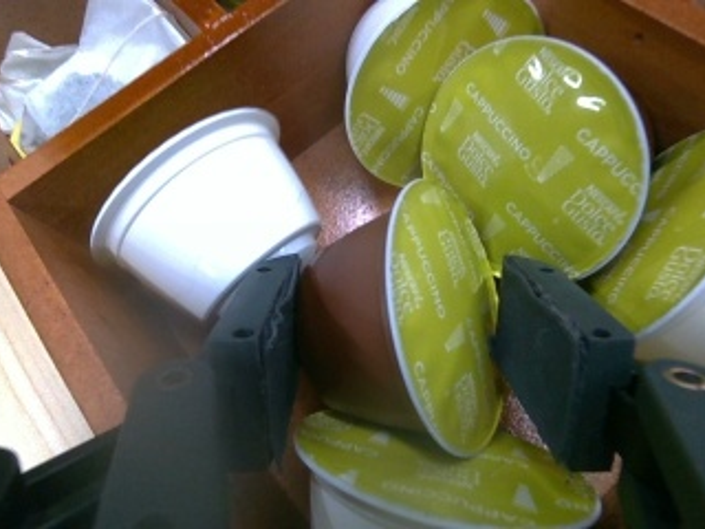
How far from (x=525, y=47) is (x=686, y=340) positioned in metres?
0.064

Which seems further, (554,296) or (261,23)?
(261,23)

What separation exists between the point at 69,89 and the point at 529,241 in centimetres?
12.5

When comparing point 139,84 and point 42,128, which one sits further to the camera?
point 42,128

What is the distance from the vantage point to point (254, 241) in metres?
0.099

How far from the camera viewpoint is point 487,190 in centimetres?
10.4

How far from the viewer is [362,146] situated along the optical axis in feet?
0.394

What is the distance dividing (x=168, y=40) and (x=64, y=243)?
54mm

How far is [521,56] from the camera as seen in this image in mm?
97

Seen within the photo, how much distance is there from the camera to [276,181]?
10.5 cm

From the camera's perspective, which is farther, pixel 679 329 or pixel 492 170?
pixel 492 170

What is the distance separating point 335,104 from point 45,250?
0.086m

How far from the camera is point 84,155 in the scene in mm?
102

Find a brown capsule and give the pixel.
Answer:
[413,320]

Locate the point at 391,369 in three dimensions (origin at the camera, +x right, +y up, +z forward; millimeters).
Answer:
(6, -16, 73)

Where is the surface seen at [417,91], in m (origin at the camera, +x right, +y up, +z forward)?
(0.016, 0.041, 0.114)

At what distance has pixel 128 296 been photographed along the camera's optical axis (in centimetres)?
12.3

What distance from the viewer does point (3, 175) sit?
0.329 ft
